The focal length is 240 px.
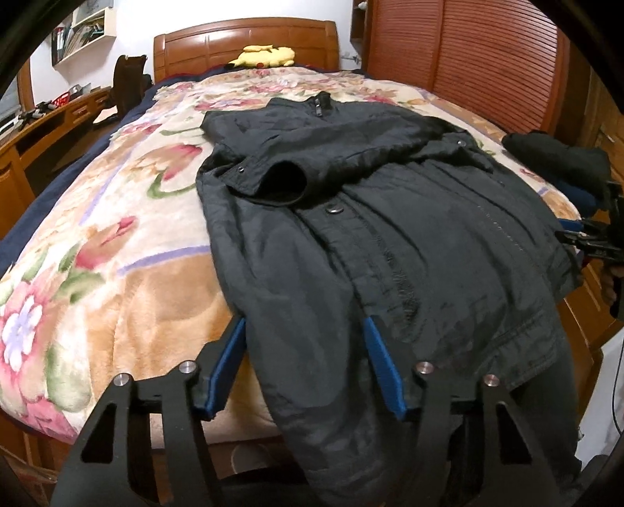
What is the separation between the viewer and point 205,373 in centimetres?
7.1

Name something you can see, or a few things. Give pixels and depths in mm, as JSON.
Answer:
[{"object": "black jacket", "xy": [390, 218], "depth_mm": 167}, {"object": "flowery blanket", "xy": [117, 242], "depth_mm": 179}]

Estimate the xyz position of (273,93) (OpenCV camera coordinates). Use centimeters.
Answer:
(-11.7, -59.9, 69.8)

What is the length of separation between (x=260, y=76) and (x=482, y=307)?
1.574 m

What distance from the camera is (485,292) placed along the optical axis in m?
0.128

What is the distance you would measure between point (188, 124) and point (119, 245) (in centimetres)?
41.4

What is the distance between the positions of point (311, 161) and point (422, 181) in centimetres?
12.6

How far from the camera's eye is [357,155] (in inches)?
9.01

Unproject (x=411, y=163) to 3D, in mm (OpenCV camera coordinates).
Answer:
(138, -132, 279)

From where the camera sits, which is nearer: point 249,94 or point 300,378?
point 300,378

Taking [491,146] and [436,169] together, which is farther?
[491,146]

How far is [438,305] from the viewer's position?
0.125 meters

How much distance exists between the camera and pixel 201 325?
12.3 cm

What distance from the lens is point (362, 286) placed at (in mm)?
132

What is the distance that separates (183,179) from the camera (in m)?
0.271

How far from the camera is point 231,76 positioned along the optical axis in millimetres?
1088

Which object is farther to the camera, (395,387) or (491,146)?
(491,146)

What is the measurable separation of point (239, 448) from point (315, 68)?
1.943 meters
